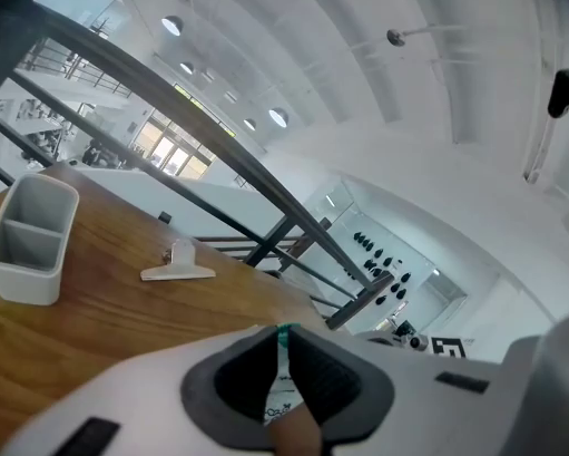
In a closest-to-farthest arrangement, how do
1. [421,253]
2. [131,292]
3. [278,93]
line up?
[131,292], [421,253], [278,93]

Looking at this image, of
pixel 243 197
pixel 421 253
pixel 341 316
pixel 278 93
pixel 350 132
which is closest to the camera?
pixel 341 316

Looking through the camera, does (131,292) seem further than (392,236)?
No

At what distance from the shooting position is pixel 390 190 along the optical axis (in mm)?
2291

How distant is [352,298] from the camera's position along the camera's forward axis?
161.4 centimetres

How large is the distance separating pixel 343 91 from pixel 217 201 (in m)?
3.64

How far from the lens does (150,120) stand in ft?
16.47

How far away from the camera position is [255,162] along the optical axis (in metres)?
0.55

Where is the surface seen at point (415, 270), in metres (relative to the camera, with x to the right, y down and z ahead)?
(2.915, 0.882, 3.084)

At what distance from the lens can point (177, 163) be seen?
19.809ft

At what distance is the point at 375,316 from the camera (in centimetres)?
311.6

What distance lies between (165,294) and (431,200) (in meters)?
2.67

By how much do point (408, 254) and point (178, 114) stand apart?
444.2 cm

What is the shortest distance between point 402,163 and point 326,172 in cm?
179.7

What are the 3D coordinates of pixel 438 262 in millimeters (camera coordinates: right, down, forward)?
(3229, 653, 2748)

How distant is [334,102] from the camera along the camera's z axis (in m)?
3.68

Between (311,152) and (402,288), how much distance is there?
13.121 feet

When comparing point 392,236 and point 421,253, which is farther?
point 392,236

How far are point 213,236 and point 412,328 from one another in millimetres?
5726

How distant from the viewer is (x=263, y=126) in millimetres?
5961

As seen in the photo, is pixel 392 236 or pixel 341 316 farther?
pixel 392 236

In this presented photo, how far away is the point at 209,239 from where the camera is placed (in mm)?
2212

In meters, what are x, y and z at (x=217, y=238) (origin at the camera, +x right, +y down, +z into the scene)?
(-0.948, 0.133, 2.283)
